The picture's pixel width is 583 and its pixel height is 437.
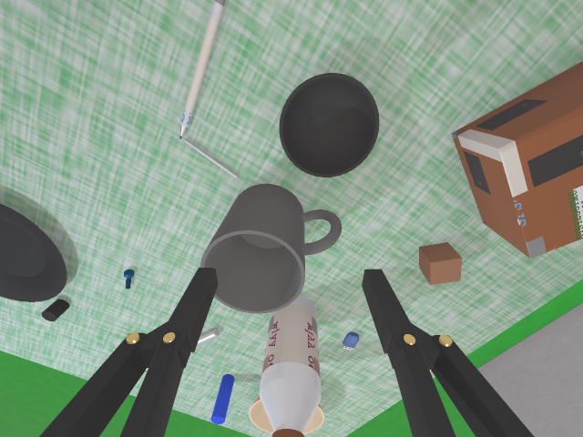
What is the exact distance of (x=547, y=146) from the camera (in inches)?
7.24

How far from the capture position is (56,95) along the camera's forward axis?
246mm

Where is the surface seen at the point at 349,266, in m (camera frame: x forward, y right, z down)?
(0.324, 0.073, 0.060)

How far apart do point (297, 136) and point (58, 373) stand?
240.2cm

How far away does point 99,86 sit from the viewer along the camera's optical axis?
0.24m

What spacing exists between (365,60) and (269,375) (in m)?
0.31

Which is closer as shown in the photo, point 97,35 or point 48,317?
point 97,35

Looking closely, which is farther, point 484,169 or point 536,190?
point 484,169

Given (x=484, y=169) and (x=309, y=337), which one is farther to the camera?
(x=309, y=337)

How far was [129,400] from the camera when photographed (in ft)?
5.97

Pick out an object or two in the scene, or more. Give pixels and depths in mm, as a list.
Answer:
- mug [261,259]: 291 mm
- pen [201,64]: 223 mm
- block [440,263]: 278 mm
- bowl [329,125]: 245 mm
- box [530,165]: 191 mm
- plug [350,340]: 373 mm

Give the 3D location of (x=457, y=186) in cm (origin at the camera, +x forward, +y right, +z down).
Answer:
(27.1, 17.5, -3.4)

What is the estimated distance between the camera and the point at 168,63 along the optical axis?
0.755 feet

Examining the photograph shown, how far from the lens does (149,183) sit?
28.4cm

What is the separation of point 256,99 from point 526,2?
22.7cm

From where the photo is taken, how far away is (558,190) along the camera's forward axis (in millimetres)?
199

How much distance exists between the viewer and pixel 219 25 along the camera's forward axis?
0.22 meters

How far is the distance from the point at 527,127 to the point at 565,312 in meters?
1.71
